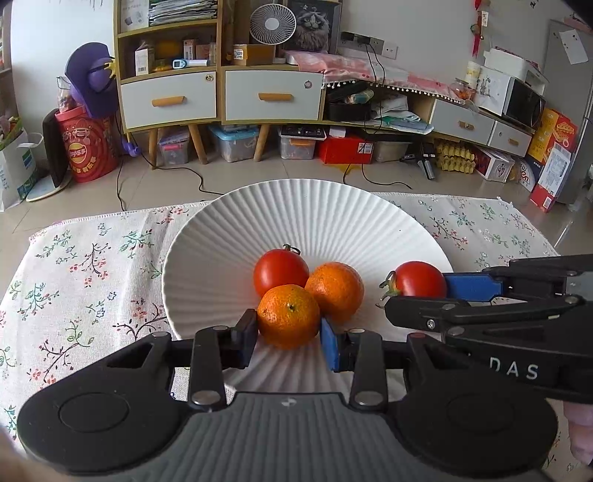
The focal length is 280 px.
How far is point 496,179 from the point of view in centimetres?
129.1

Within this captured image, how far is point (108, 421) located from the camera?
0.043 m

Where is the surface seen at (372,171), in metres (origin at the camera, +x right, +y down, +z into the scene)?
(0.364, -0.357, 1.117)

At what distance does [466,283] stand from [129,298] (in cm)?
24.2

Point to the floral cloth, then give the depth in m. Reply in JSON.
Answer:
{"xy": [93, 267], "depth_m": 0.216}

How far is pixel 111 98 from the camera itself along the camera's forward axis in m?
0.791

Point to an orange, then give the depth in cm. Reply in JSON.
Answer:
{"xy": [288, 317], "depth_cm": 13.9}

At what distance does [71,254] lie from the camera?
224 millimetres

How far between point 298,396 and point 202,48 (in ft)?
3.772

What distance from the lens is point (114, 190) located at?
2.904ft

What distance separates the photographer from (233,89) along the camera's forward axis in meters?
0.838

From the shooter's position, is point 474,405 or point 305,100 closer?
point 474,405

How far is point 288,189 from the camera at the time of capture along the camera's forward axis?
0.252 metres

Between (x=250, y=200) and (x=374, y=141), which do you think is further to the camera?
(x=374, y=141)

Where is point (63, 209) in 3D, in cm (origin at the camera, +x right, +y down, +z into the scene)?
(-87.6, -17.3, 80.3)

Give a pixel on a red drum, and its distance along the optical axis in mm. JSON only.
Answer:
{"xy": [89, 148], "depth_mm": 861}

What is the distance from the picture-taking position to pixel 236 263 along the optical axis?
0.208 metres

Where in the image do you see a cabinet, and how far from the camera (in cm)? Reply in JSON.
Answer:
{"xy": [222, 93], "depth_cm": 84.0}

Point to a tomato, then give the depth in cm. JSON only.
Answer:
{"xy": [281, 273], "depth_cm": 18.2}

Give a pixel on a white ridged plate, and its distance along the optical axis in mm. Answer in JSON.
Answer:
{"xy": [315, 223], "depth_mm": 245}

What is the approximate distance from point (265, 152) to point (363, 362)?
115.9cm

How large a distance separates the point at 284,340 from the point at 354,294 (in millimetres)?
57
